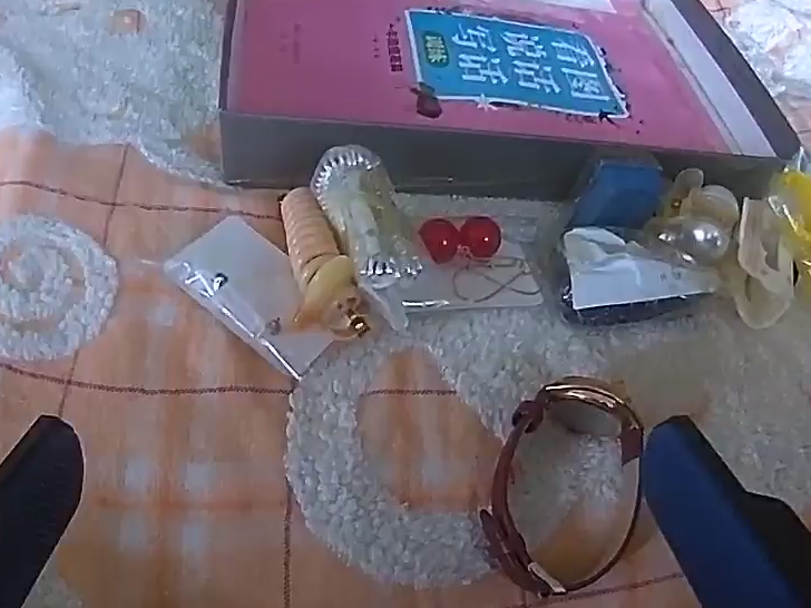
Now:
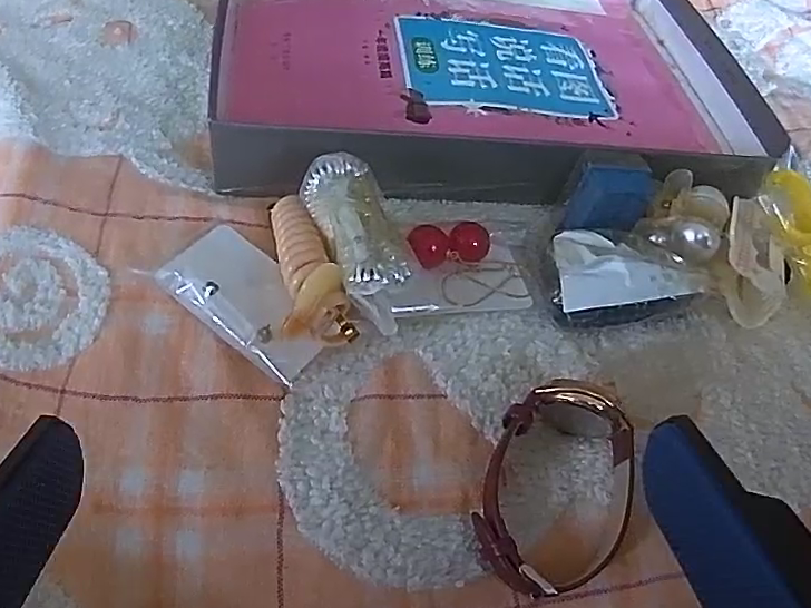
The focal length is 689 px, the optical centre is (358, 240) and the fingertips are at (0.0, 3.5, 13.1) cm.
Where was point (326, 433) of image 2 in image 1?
[335, 428]
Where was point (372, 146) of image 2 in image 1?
[383, 139]
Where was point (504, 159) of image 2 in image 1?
[514, 155]
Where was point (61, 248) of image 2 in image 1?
[68, 237]
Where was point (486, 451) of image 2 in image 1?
[495, 448]
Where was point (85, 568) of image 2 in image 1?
[88, 562]
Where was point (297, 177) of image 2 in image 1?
[308, 169]
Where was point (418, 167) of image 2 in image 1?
[428, 161]
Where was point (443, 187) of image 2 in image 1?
[454, 182]
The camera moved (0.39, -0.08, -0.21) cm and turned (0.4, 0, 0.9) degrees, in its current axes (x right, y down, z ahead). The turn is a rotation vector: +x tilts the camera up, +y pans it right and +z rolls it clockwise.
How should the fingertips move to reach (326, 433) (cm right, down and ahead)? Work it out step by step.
Match in image 1: (335, 428)
Lens distortion: small
Without the rotation = (335, 428) rotated by (-0.4, 0, -0.9) degrees = (338, 434)
Parallax in x = 338 - 326 = 12 px
Pixels from centre = 338 - 358 = -20 px
Depth = (focal length * move right - pixels from centre * move ahead) / parallax = (689 * 0.39 - (-20) * (-0.21)) / 12 = (268.71 - 4.2) / 12 = 264.51 / 12 = 22.0 cm
Right of the camera: about -1.0 cm
Down from the camera: about 6.4 cm
From the fingertips = (right, down, depth) - fingertips = (-1.0, 6.4, 22.0) - (0.0, 3.5, 13.1) = (-1.0, 2.9, 8.9) cm
Between the fingers? no
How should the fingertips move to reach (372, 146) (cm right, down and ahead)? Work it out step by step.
Match in image 1: (383, 139)
Lens distortion: small
Without the rotation = (383, 139) rotated by (-0.4, 0, -0.9) degrees = (381, 144)
Parallax in x = 381 - 372 = 9 px, too small to triangulate
Estimated depth: about 28.1 cm
Right of the camera = (x - centre x) * depth / focal length = (372 - 358) * 28.1 / 689 = 0.6 cm
Down from the camera = (y - centre y) * depth / focal length = (146 - 240) * 28.1 / 689 = -3.8 cm
From the fingertips = (right, down, depth) - fingertips = (0.6, -3.8, 28.1) - (0.0, 3.5, 13.1) = (0.6, -7.3, 15.0) cm
Between the fingers? no
